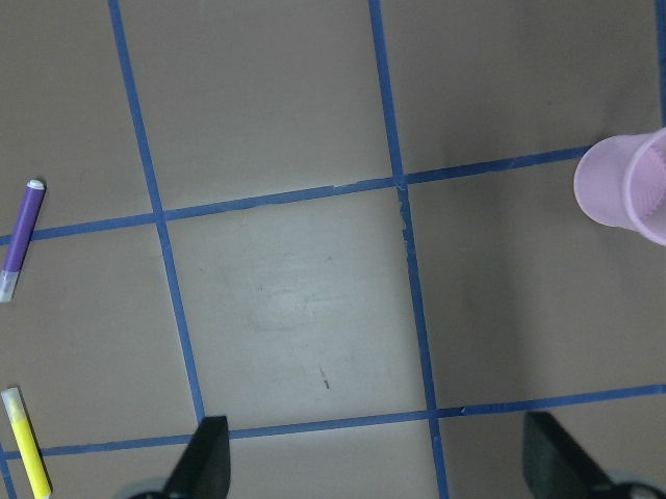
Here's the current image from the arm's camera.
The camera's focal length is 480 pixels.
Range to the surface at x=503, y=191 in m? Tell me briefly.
I'd say 0.451 m.

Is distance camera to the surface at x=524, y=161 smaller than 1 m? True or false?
True.

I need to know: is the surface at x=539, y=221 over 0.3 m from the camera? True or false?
True.

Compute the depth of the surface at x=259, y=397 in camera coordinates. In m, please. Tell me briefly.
0.505 m from the camera.

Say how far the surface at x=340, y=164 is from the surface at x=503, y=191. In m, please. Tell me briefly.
Close to 0.154 m.

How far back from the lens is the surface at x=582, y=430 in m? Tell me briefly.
0.483 m, roughly.

